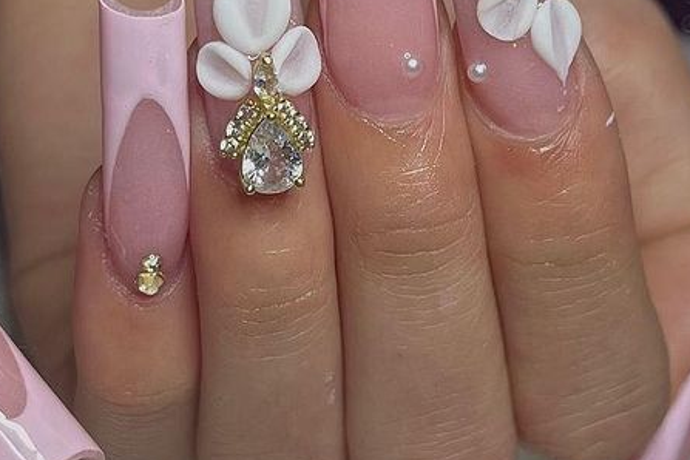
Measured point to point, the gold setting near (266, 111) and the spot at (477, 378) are 2 inches apart.
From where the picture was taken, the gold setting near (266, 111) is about 9 inches away.
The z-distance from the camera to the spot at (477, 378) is 10 inches.
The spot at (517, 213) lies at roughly 10 inches from the camera.
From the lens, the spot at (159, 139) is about 10 inches away.
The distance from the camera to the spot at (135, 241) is 10 inches.
